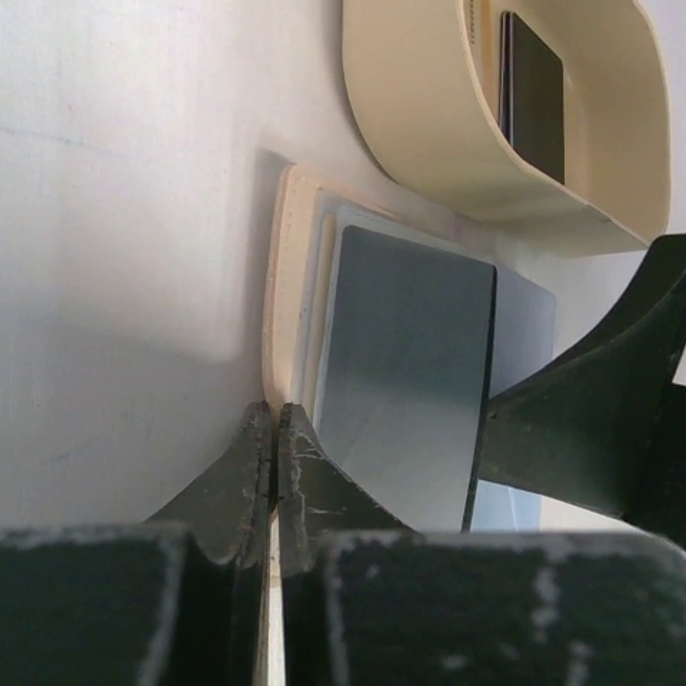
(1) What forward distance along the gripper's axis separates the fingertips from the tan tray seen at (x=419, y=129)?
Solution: 7.5 cm
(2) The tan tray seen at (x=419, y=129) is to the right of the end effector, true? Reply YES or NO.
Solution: YES
